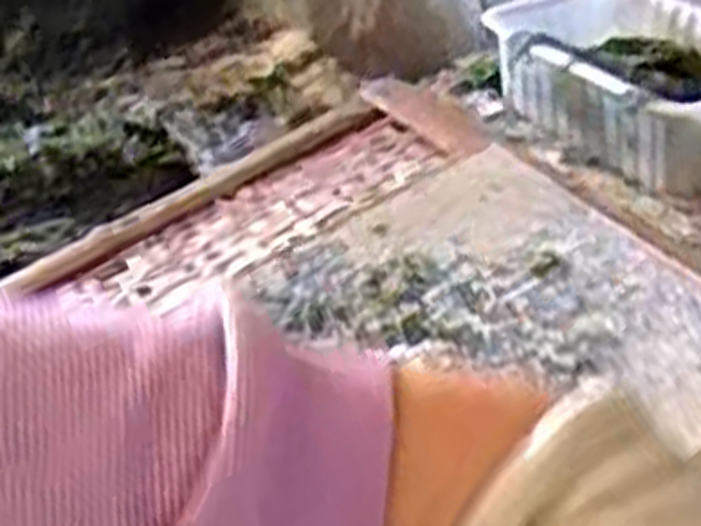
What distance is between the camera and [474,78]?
1.21 m

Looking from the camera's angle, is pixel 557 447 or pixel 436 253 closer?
pixel 557 447

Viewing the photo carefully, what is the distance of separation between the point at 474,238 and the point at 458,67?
387 mm

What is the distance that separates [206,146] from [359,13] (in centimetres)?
26.0

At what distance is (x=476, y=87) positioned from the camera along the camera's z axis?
3.952 feet

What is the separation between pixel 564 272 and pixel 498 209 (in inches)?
3.37

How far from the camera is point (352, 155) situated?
1073 mm

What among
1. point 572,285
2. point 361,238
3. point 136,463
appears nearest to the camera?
point 136,463

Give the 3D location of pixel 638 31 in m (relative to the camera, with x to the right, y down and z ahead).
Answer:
(0.259, -0.208, 1.163)

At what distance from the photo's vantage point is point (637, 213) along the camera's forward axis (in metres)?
1.01

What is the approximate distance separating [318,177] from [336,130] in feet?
0.18

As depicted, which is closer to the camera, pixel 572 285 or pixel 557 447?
pixel 557 447

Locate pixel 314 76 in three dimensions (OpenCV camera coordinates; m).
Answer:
(-0.050, -0.257, 1.779)

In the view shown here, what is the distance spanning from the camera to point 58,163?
1.33m

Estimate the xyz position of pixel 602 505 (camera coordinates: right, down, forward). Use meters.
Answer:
(0.047, 0.045, 0.243)

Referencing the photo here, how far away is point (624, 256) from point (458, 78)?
0.42 m

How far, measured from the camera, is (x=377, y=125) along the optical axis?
107.8 cm

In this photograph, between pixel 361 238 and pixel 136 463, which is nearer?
pixel 136 463

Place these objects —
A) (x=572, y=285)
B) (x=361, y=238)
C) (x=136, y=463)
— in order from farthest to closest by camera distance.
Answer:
(x=361, y=238)
(x=572, y=285)
(x=136, y=463)

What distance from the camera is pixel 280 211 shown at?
3.421 feet

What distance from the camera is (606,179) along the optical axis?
1.03 m

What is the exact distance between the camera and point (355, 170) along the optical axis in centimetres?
106.1

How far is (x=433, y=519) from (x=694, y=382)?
49.0 cm
